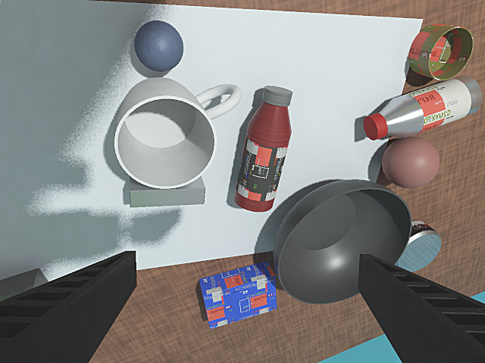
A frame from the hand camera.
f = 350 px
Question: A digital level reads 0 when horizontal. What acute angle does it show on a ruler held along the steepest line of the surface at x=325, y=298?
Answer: 86 degrees

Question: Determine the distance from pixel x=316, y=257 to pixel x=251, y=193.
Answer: 19.7 centimetres

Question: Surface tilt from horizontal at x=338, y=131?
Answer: 0 degrees

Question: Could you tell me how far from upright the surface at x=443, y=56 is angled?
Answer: 90 degrees

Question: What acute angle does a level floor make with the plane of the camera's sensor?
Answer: 34 degrees

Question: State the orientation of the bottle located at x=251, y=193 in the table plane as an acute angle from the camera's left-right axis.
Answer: 79 degrees

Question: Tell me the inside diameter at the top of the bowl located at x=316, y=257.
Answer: 18.6 centimetres

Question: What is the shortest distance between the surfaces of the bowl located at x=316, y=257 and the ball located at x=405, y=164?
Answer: 1.1 centimetres

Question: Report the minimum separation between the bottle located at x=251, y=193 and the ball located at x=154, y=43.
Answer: 8.8 centimetres

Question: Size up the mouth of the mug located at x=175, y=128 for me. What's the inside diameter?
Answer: 7.9 centimetres

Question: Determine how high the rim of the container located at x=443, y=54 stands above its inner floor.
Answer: 2.6 centimetres

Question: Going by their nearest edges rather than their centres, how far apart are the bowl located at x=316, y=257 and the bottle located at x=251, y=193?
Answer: 2.5 centimetres

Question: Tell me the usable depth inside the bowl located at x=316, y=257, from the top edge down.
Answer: 6.3 centimetres

